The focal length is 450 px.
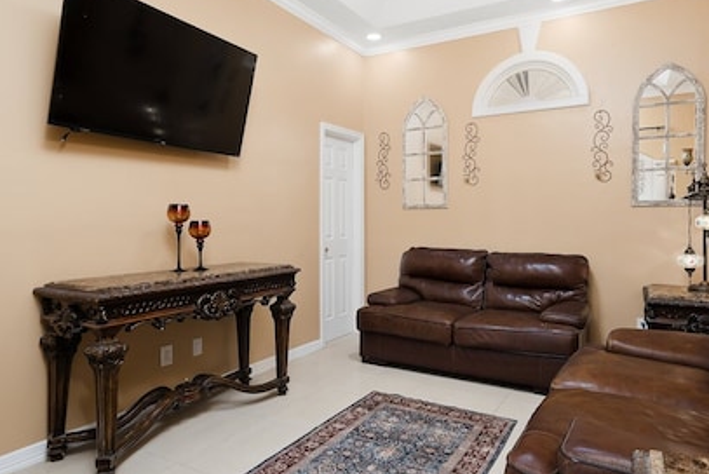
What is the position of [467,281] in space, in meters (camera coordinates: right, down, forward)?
(1.07, 0.41, 4.12)

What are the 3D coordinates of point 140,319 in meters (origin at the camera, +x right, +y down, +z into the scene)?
(-1.07, 0.42, 2.39)

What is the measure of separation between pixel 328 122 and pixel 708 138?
3279 mm

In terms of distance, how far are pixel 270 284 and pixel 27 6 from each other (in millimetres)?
1990

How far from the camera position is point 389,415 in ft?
9.47

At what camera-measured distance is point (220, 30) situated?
3.42m

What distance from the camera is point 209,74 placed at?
317 cm

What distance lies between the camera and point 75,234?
8.72ft

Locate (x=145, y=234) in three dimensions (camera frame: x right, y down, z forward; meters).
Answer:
(-1.31, -0.02, 3.00)

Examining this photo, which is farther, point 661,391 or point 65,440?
point 65,440

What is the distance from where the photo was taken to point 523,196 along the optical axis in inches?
164

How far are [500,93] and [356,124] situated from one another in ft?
5.03

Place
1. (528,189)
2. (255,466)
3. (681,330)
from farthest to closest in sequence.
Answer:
(528,189), (681,330), (255,466)

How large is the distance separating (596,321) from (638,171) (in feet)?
4.40

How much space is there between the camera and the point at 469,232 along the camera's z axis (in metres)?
4.44

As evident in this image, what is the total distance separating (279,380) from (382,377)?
85 cm

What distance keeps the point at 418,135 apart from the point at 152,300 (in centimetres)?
319

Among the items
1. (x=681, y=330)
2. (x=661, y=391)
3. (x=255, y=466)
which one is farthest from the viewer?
(x=681, y=330)

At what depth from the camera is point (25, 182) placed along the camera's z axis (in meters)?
2.45

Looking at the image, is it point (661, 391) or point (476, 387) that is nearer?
point (661, 391)

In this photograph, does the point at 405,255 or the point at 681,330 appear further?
the point at 405,255

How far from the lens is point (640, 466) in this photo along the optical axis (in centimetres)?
97

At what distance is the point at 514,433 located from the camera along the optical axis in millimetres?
2609
